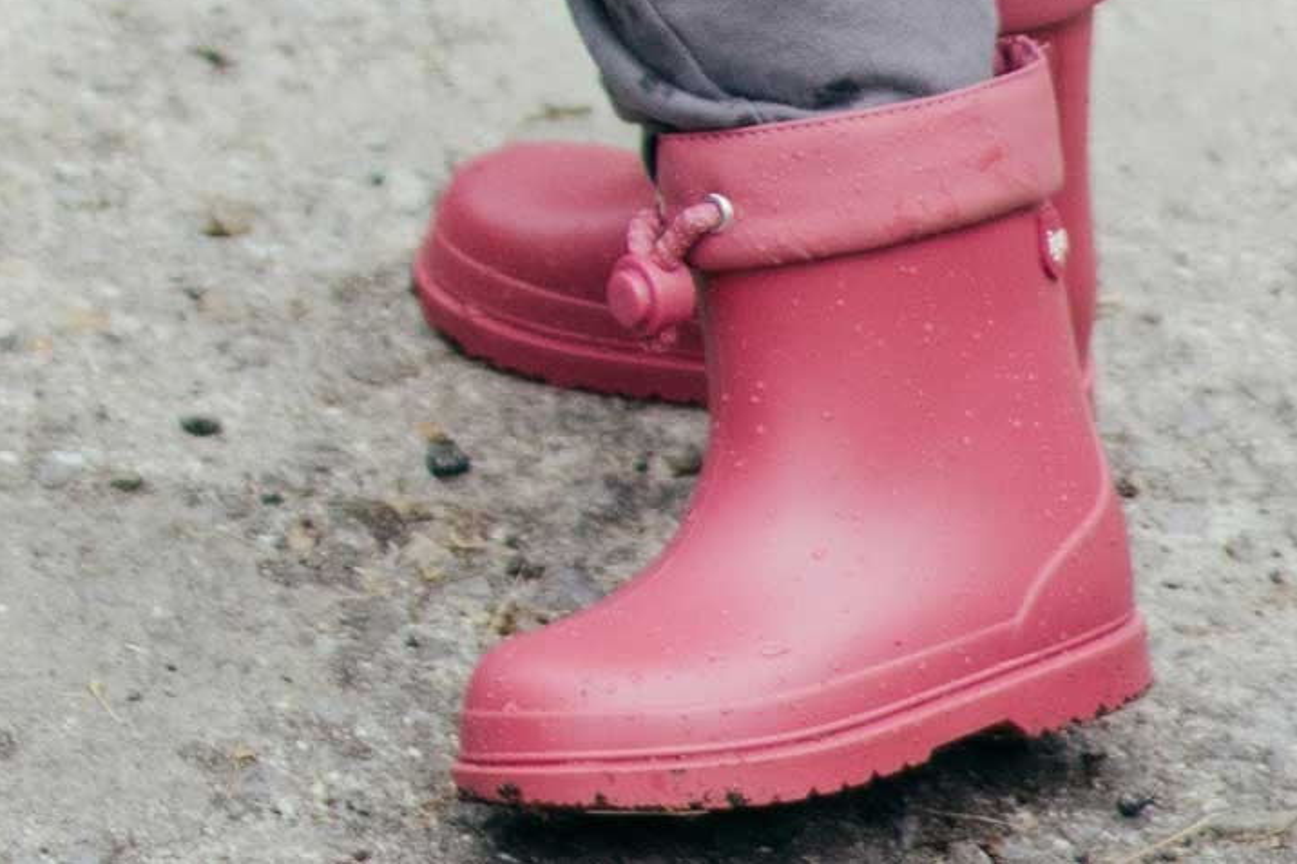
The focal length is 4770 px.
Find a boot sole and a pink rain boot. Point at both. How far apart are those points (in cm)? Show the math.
Boot sole: pixel (843, 747), depth ≈ 113.0 cm
Pink rain boot: pixel (843, 479), depth ≈ 115.7 cm
Gap across the image ≈ 6.3 cm
Depth gap = 115.7 - 113.0 = 2.7 cm
Straight-line distance = √(gap across the image² + depth gap²) = √(6.3² + 2.7²) = 6.9 cm
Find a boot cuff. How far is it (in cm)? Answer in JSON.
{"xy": [875, 169], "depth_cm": 112.7}
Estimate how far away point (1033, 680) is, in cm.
115.7
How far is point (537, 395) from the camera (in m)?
1.412
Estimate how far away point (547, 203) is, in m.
1.413
